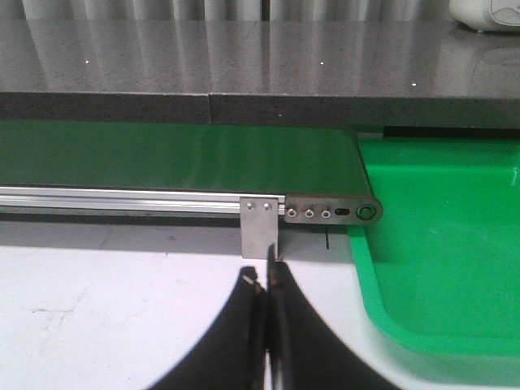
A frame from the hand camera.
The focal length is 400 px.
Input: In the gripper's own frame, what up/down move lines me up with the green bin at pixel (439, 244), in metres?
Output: down: 0.118 metres
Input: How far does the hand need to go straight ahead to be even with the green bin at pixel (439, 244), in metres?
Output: 0.245 metres
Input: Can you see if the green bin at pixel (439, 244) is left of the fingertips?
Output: no
